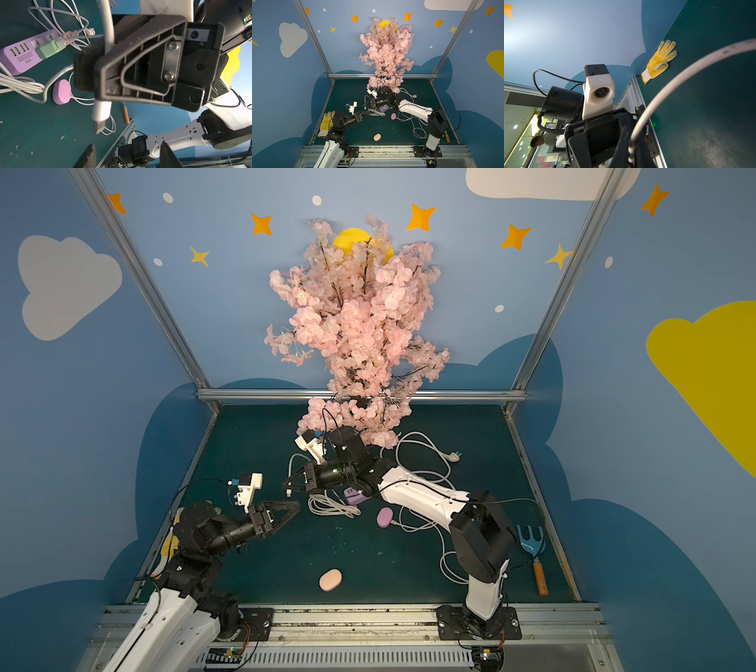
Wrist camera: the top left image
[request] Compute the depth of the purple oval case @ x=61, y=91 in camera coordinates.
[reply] 13.0 inches.
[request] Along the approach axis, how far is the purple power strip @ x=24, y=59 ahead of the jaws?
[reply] About 6.8 inches along the axis.
